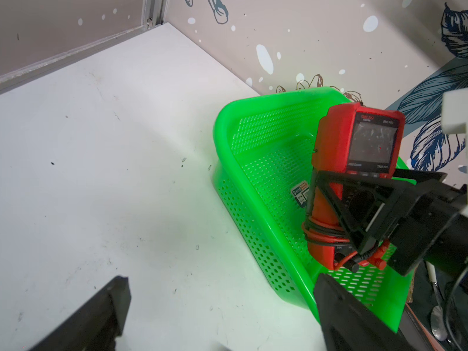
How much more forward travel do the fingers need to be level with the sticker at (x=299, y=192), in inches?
Around 9.2 in to go.
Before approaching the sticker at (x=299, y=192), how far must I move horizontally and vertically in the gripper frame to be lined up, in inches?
It's 5.3 in right and 3.9 in down in the gripper's frame.
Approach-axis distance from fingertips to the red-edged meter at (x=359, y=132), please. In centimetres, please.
About 13.6 cm.
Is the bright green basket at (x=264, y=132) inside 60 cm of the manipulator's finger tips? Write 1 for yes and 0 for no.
1
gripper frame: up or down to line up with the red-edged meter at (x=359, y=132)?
It's up in the gripper's frame.
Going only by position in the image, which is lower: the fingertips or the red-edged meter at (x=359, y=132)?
In the image, the fingertips appear lower than the red-edged meter at (x=359, y=132).
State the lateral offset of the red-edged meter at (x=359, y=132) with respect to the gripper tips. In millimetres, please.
It's 141 mm right.
